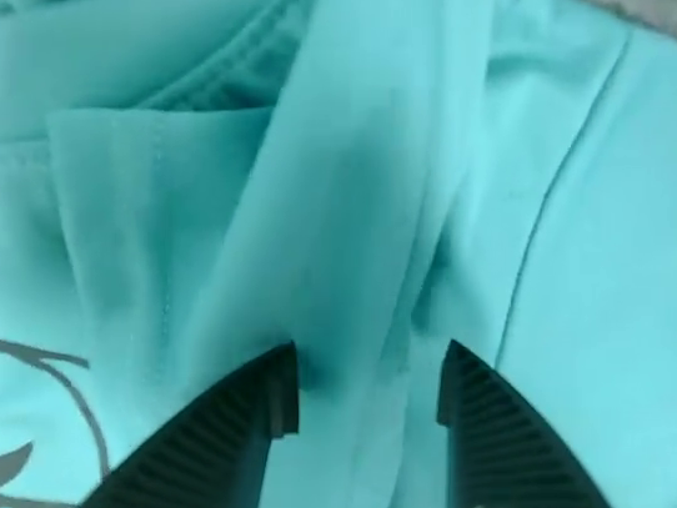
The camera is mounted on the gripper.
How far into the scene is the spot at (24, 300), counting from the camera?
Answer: approximately 0.126 m
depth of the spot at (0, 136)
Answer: approximately 0.115 m
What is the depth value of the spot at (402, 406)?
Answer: approximately 0.137 m
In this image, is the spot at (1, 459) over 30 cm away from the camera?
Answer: no
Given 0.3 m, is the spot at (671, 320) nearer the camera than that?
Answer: yes
